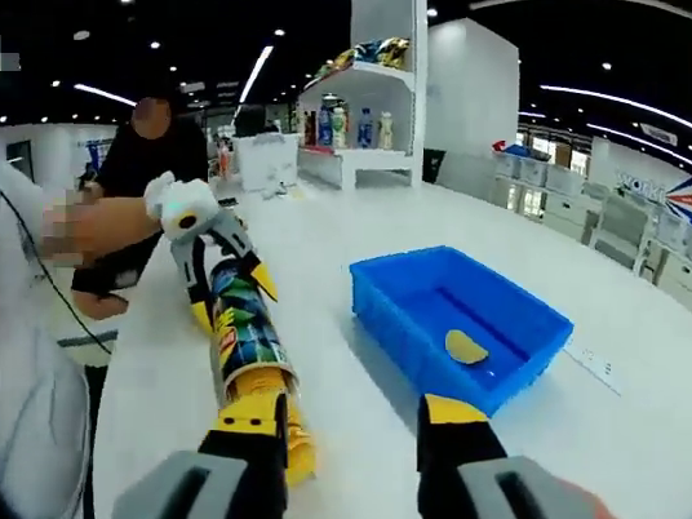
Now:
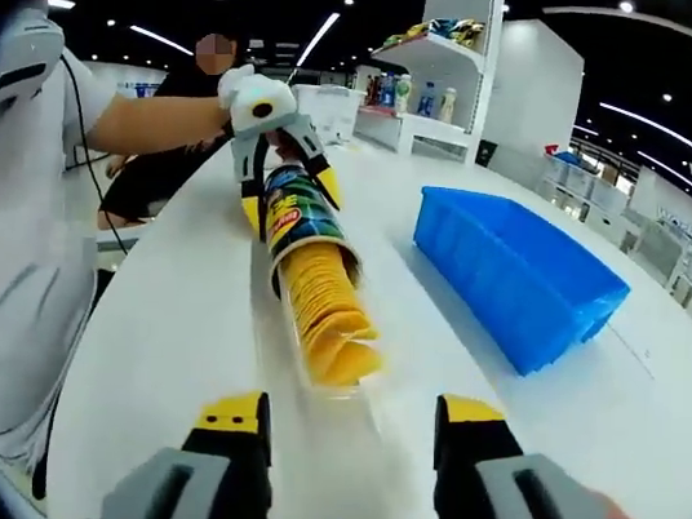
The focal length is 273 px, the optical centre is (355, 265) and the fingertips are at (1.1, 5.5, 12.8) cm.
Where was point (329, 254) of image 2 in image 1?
[267, 376]
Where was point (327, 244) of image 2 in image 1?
[263, 368]
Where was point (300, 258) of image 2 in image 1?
[243, 383]
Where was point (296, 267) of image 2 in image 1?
[242, 391]
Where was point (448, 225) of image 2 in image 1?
[379, 302]
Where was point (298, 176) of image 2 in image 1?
[235, 277]
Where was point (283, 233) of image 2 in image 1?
[225, 357]
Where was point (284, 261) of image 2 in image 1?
[231, 387]
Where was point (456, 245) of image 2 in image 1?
[388, 323]
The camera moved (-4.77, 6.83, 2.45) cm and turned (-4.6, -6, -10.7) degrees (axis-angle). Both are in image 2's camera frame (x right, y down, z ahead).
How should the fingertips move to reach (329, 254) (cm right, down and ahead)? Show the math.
Same point in image 1: (267, 376)
Lens distortion: too large to triangulate
Depth ≈ 17.3 cm
Right of the camera = (x − centre x) × depth / focal length = (329 − 355) × 17.3 / 273 = -1.6 cm
Down from the camera = (y − centre y) × depth / focal length = (254 − 265) × 17.3 / 273 = -0.7 cm
From the fingertips = (right, down, depth) − fingertips = (-1.6, -0.7, 17.3) − (1.1, 5.5, 12.8) = (-2.7, -6.2, 4.5) cm
Is that point where the fingertips would close? no
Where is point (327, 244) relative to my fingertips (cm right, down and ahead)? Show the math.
Same point in image 1: (263, 368)
Lens distortion: too large to triangulate
Depth ≈ 18.0 cm
Right of the camera = (x − centre x) × depth / focal length = (327 − 355) × 18.0 / 273 = -1.8 cm
Down from the camera = (y − centre y) × depth / focal length = (244 − 265) × 18.0 / 273 = -1.4 cm
From the fingertips = (right, down, depth) − fingertips = (-1.8, -1.4, 18.0) − (1.1, 5.5, 12.8) = (-2.9, -6.9, 5.2) cm
Is that point where the fingertips would close? no
